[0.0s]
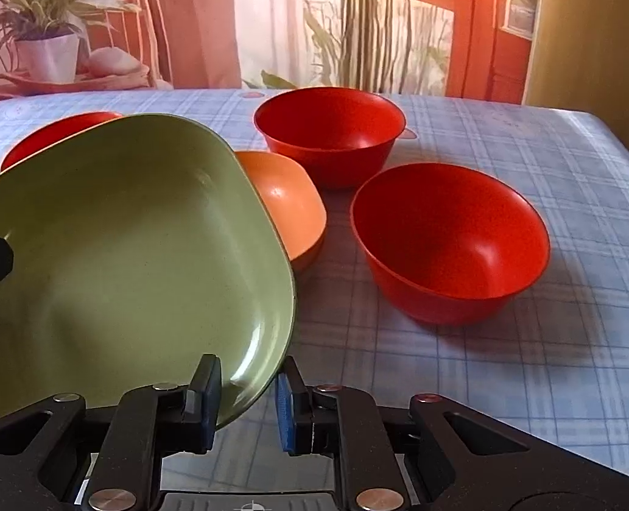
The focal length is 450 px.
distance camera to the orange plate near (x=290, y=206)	311mm
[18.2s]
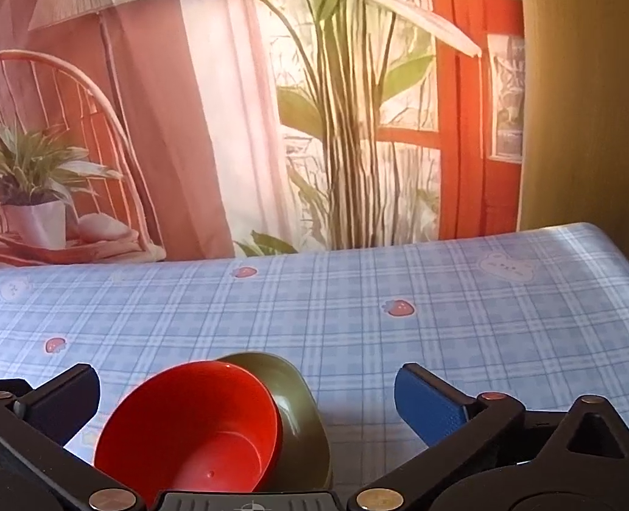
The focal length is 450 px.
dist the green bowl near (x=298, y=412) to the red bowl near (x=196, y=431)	79mm
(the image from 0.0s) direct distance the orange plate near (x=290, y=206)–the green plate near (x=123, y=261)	156mm
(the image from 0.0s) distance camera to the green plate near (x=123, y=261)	172mm
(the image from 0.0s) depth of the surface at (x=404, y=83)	578mm
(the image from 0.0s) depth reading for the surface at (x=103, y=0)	548mm
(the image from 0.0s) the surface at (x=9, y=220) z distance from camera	161mm
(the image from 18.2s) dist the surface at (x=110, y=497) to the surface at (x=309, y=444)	219mm
